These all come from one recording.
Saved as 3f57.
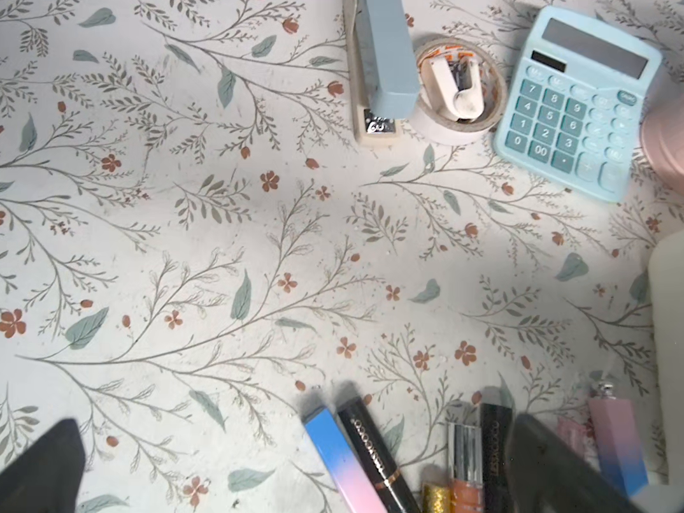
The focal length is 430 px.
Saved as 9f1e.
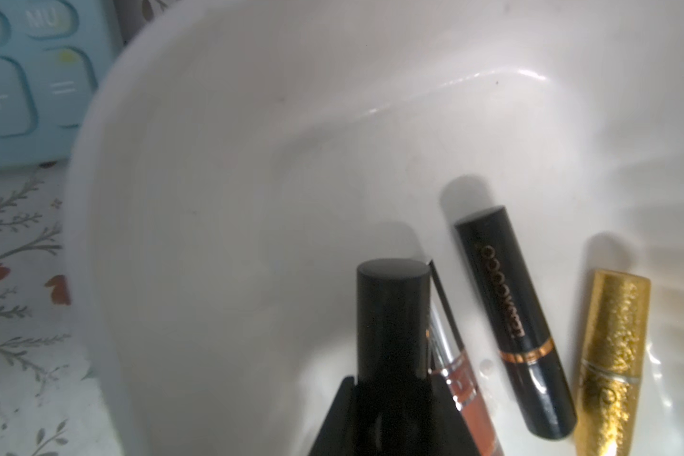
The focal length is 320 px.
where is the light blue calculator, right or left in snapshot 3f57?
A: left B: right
B
